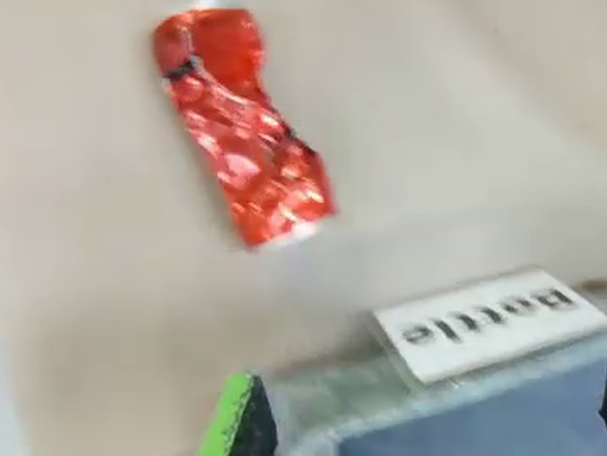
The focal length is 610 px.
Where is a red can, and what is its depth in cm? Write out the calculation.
Position in the image: (245, 127)
Edges: (188, 9), (295, 235)
Span in the image = √((295 - 188)² + (235 - 9)²) = 250 px
Physical span ≈ 12.3 cm
Depth = focal length · physical span / span in the image = 610 · 12.3 / 250 = 30.0 cm
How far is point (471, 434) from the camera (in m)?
0.35
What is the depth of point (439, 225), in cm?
35.4
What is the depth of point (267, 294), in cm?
33.2
